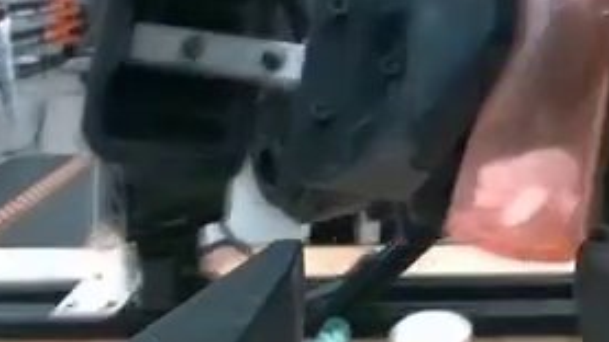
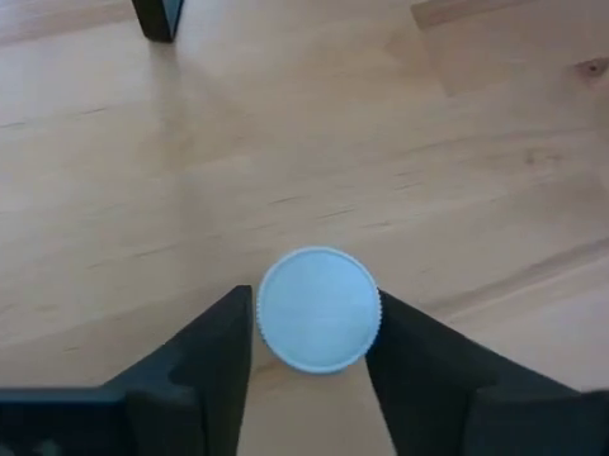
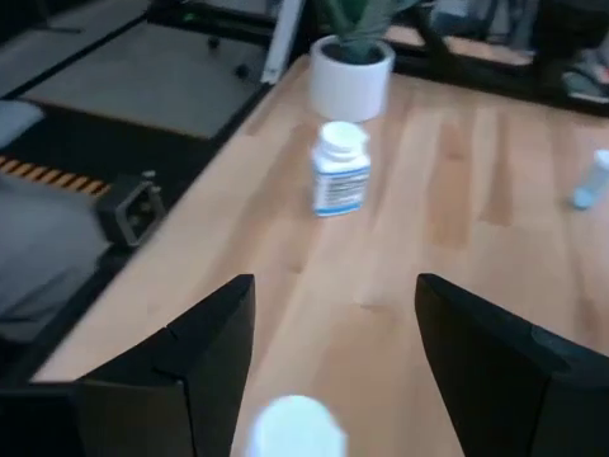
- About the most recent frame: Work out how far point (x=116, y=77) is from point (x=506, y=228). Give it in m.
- Best guess: 2.457 m.
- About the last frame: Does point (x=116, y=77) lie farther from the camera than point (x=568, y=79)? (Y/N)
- Y
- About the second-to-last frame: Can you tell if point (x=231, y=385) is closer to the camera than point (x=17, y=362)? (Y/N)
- Y
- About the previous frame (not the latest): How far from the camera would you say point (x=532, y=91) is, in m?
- 0.167 m from the camera.
